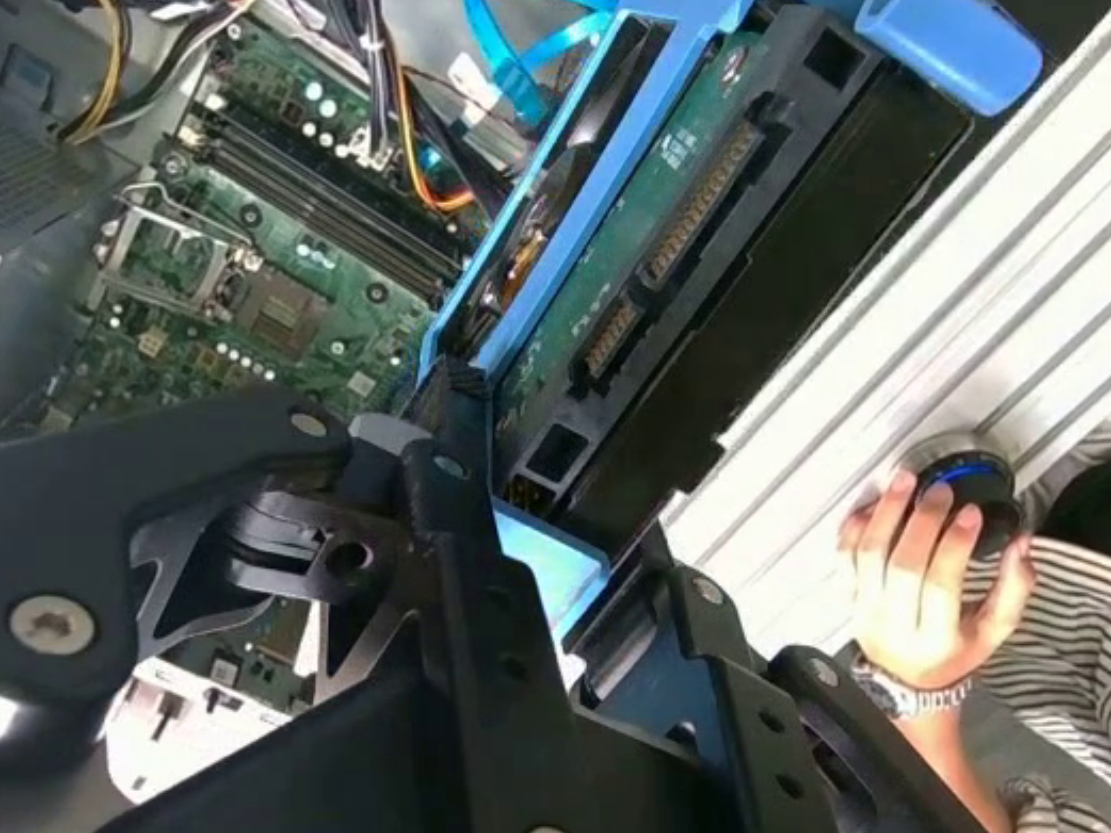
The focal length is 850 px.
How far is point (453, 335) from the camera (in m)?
0.193
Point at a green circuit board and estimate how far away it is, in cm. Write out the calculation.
Position in the image: (700, 122)
Endpoints: (501, 437), (757, 34)
Size in the image = sqrt((757 - 501)^2 + (437 - 34)^2) = 477 px
Physical size: about 6.7 cm
Distance = focal length * physical size / size in the image = 850 * 6.7 / 477 = 11.9 cm
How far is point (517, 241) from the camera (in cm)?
18.2
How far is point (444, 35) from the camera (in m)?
0.396
